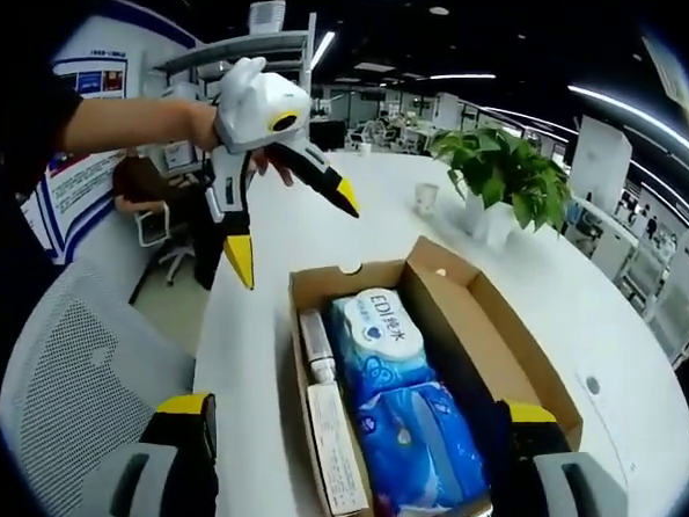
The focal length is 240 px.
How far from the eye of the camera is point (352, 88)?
17.710 feet

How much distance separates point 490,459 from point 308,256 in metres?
0.44

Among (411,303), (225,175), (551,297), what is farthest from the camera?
(551,297)

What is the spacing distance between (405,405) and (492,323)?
0.22m

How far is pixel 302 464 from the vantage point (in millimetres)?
176

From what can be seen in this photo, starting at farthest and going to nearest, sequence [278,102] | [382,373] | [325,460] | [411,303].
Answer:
[411,303] > [382,373] > [278,102] > [325,460]

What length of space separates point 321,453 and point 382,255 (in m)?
0.39

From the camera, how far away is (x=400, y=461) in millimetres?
149

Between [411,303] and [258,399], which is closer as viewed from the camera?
[258,399]

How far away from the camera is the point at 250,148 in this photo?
20.3cm

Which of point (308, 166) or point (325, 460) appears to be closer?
point (325, 460)

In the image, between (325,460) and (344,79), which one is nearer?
(325,460)

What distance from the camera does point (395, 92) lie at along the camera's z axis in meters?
5.38

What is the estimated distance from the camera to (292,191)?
0.80 m

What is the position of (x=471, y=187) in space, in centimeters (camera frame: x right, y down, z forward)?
(30.1, -17.9, 51.5)

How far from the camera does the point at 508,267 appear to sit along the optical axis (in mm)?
486

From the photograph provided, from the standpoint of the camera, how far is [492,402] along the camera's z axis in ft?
0.51

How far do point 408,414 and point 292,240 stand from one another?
1.402 ft

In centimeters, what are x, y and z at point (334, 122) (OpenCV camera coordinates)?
(-12.0, -143.2, 228.0)

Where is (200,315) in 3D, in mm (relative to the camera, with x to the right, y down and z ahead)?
(-913, 336, 1327)

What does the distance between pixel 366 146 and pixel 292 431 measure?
1.47 m

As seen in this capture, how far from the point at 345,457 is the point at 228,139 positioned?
0.908 ft

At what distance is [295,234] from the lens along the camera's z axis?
54.7 cm
